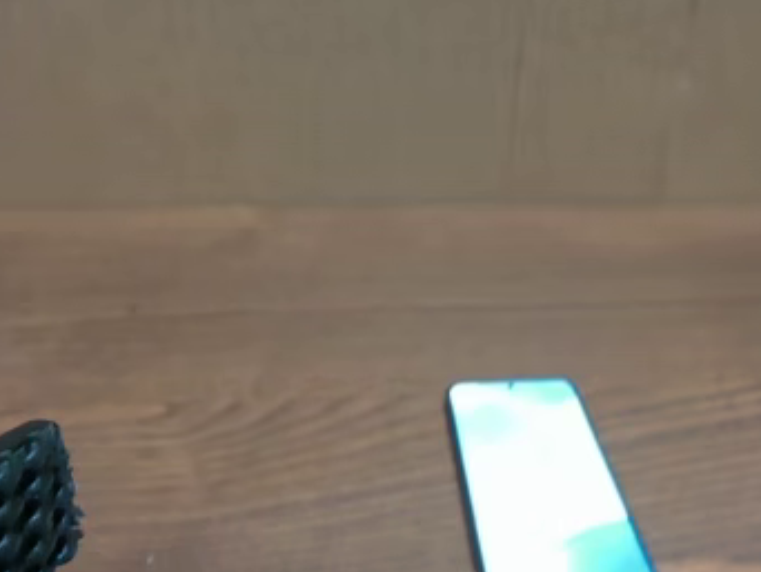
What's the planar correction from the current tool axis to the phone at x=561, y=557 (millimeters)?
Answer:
right by 62 millimeters, down by 206 millimeters
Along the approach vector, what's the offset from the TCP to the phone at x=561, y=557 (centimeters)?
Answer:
14.6 centimeters
